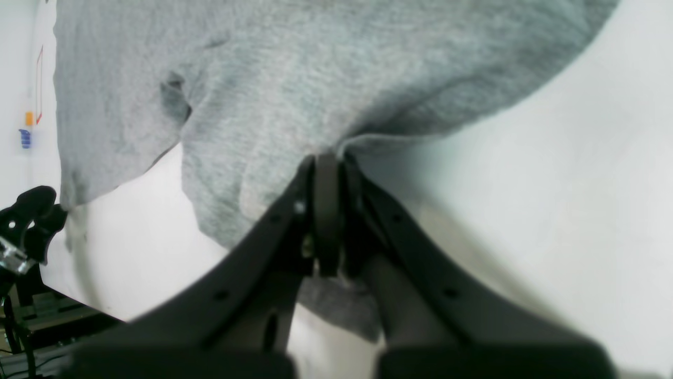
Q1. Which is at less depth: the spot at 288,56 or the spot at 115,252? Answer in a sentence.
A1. Depth-wise, of the spot at 288,56 and the spot at 115,252, the nearer is the spot at 288,56.

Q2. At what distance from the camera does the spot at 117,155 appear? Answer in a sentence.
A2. Along the camera's viewing axis, the spot at 117,155 is 27.9 cm out.

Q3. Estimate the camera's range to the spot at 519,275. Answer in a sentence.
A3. From the lens, the spot at 519,275 is about 8.8 cm away.

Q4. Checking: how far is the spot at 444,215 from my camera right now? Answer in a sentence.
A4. The spot at 444,215 appears at a camera distance of 10.0 cm.

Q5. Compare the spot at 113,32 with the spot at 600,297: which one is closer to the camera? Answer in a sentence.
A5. In the depth comparison of the spot at 113,32 and the spot at 600,297, the closer one is the spot at 600,297.

